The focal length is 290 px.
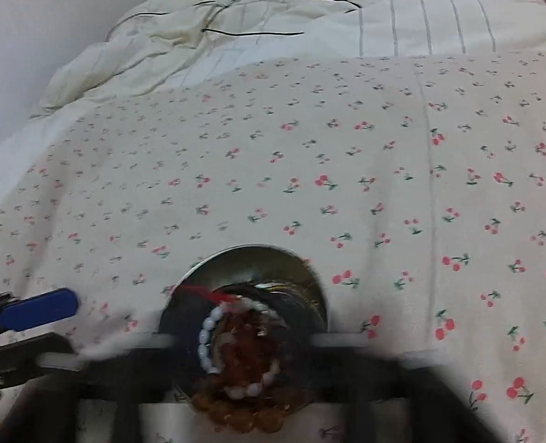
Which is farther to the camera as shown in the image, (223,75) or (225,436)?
(223,75)

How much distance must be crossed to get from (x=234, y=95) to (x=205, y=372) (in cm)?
36.0

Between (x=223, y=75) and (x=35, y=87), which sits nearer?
(x=223, y=75)

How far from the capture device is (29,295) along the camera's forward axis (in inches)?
10.79

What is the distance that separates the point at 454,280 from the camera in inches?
5.59

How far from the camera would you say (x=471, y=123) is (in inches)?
7.84

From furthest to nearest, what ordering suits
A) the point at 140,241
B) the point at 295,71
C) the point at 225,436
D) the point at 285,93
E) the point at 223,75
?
the point at 223,75 → the point at 295,71 → the point at 285,93 → the point at 140,241 → the point at 225,436

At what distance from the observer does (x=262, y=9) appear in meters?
0.535

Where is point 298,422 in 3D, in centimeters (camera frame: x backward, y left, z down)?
(-12.9, -1.7, 11.1)

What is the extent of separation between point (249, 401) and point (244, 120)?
29.2 cm

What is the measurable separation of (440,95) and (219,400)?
29.8 centimetres

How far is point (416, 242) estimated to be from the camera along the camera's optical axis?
16.8 cm

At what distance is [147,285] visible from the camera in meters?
0.220

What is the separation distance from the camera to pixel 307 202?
0.748 ft

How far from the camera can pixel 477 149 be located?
0.609 feet

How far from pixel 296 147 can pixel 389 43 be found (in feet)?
0.857

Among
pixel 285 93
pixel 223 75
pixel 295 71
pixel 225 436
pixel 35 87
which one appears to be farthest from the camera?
pixel 35 87

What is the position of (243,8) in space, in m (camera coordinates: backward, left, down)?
(-0.542, 0.056, -0.513)

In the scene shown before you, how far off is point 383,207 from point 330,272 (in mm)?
60

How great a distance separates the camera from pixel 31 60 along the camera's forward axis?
0.463 metres

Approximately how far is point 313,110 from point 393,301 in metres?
0.219

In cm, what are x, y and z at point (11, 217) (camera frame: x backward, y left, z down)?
(-29.1, 38.8, -0.5)

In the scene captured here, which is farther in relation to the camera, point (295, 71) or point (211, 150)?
point (295, 71)
